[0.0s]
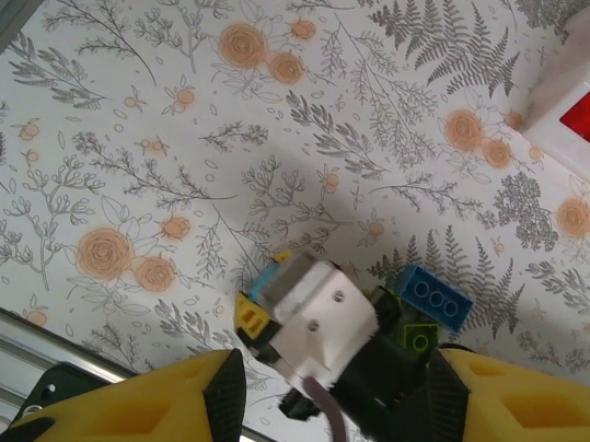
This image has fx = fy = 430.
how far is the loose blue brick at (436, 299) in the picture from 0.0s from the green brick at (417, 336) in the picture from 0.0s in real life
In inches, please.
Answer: 1.4
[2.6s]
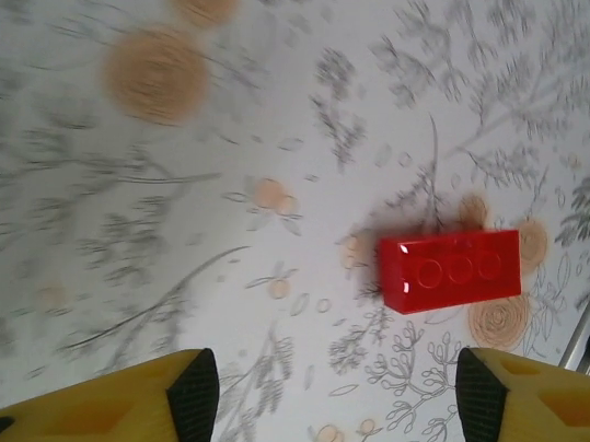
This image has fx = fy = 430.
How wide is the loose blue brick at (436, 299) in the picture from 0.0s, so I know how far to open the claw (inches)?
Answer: 1.2
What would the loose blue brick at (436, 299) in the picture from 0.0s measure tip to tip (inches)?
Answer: 2.7
